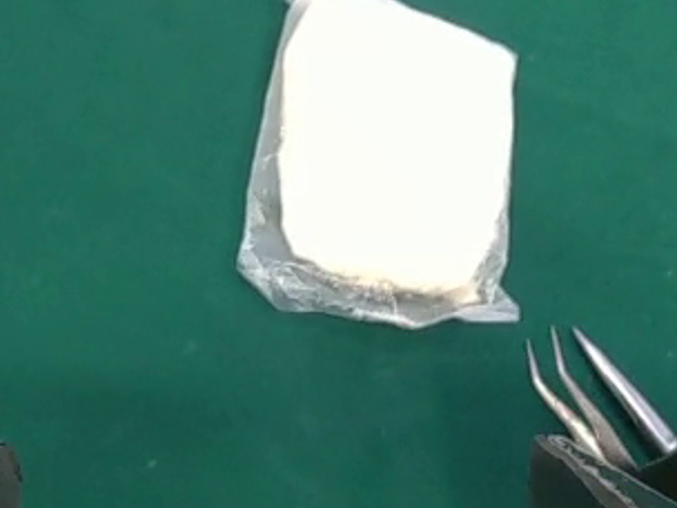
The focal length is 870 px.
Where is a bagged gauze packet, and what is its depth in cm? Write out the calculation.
Pixel: (386, 157)
Endpoints: (258, 132), (512, 171)
Span in pixels = √((512 − 258)² + (171 − 132)²) = 257 px
Real span ≈ 8.8 cm
Distance from the camera = focal length × real span / span in pixels = 870 × 8.8 / 257 = 29.8 cm
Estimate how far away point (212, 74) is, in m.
0.277
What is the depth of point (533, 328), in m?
0.296
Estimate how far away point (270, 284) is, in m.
0.254
